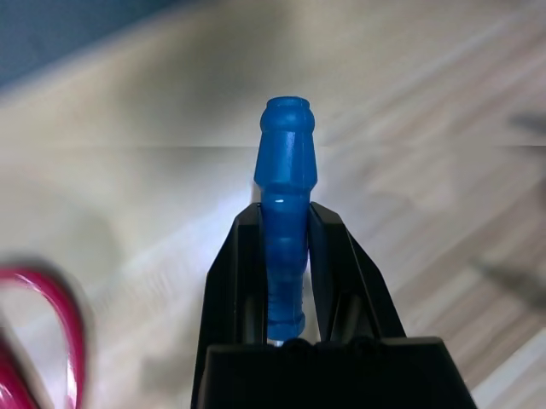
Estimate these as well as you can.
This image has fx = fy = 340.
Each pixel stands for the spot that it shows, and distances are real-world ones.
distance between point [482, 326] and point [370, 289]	10 centimetres
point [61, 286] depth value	15 centimetres
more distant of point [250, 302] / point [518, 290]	point [518, 290]
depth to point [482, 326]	15 centimetres
